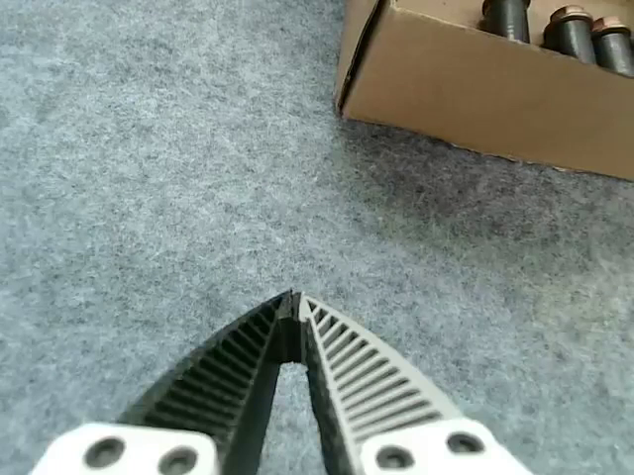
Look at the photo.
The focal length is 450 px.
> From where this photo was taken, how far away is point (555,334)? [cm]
16.9cm.
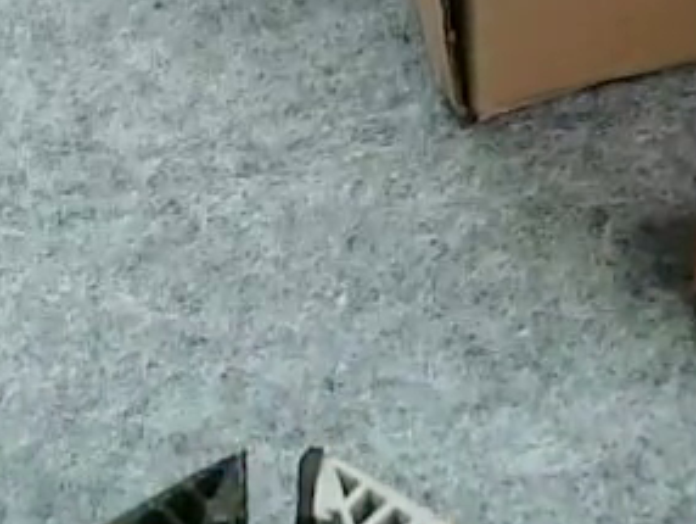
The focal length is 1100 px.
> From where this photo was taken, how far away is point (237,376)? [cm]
17.3cm.
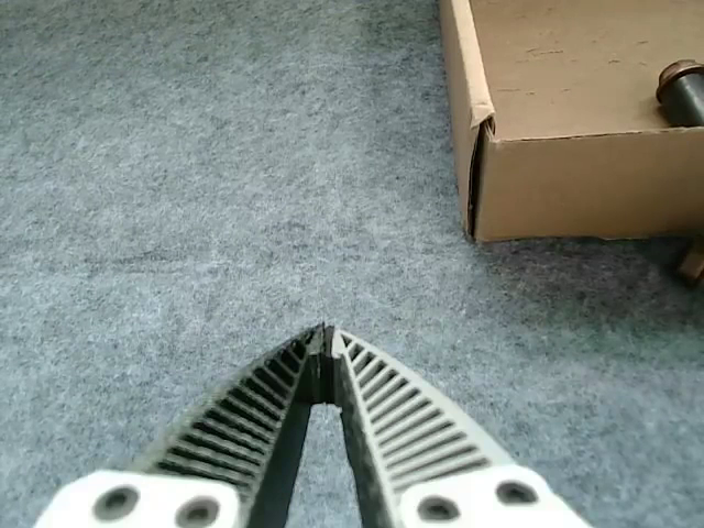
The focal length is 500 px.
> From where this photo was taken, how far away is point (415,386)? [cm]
10.0cm.
